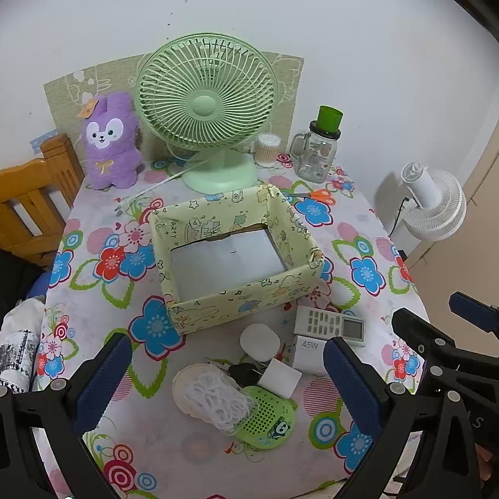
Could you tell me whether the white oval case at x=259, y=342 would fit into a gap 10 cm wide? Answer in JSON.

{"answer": true}

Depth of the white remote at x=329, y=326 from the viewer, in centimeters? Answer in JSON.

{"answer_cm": 31.3}

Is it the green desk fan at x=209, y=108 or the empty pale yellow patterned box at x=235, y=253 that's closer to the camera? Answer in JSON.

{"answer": "green desk fan"}

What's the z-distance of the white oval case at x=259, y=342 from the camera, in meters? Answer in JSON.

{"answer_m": 0.305}

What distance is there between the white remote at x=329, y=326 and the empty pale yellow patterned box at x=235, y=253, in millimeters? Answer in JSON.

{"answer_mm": 190}

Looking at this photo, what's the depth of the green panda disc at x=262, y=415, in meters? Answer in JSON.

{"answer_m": 0.262}

